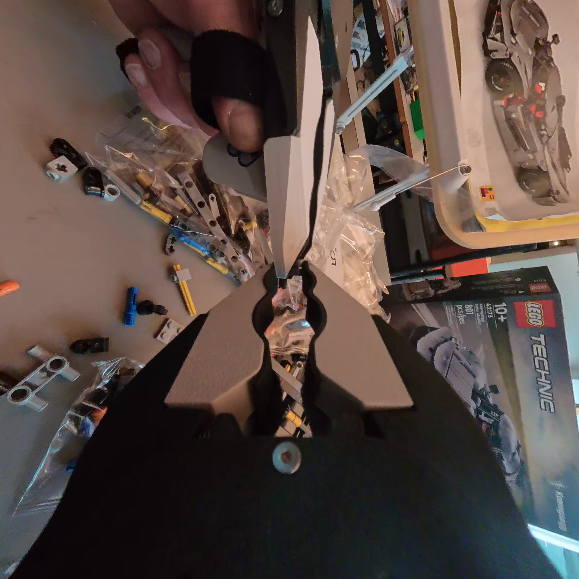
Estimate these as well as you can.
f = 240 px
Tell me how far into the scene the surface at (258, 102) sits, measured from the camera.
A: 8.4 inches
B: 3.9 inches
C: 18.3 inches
B
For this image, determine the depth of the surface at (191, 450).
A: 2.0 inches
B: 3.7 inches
A
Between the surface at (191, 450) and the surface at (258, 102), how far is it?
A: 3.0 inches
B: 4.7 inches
B
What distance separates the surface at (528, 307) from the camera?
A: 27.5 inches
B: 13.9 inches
B
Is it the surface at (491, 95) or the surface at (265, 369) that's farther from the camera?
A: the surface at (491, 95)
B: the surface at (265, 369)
A
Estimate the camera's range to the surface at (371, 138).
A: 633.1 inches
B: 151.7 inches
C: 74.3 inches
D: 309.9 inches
C
